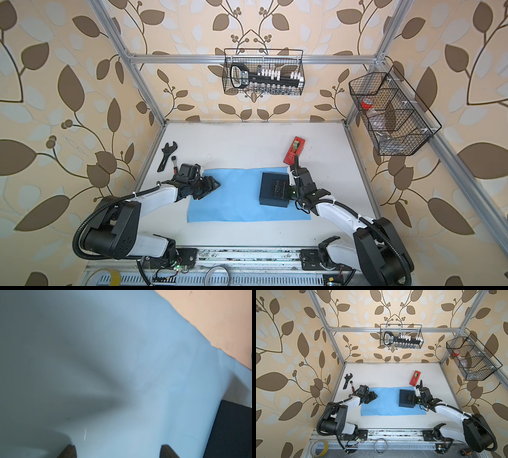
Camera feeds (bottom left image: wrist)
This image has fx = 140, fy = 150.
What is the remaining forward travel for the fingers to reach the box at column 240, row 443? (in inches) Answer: 2.8
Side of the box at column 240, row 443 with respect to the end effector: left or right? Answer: right
